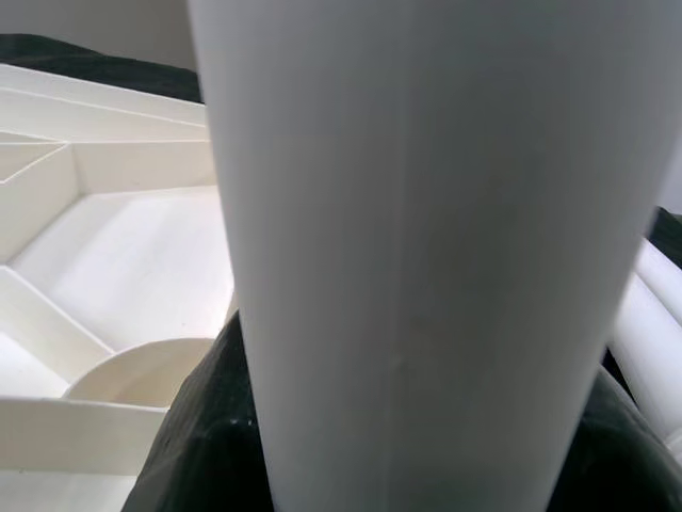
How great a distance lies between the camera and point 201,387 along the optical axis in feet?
0.20

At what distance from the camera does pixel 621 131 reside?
0.149 ft

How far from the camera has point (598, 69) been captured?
0.138 ft

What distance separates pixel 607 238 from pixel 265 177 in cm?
4.2

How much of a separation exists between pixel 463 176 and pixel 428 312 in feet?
0.05

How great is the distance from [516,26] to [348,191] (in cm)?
2.3

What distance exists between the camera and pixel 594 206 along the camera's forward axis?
1.91 inches

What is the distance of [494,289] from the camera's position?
50 millimetres

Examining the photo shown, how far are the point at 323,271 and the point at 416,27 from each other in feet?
0.09

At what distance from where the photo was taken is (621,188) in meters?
0.05

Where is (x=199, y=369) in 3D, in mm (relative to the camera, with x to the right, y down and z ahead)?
(-22, 19, 68)

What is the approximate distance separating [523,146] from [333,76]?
2.1cm

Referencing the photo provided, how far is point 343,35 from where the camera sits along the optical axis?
4.3cm

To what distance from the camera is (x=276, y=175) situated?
0.167 ft

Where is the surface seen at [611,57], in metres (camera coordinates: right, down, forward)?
(0.026, -0.019, 0.042)

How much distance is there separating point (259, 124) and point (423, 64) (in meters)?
0.02

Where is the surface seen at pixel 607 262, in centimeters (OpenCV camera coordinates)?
(3.3, 0.2, 5.3)

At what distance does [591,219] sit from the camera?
49mm
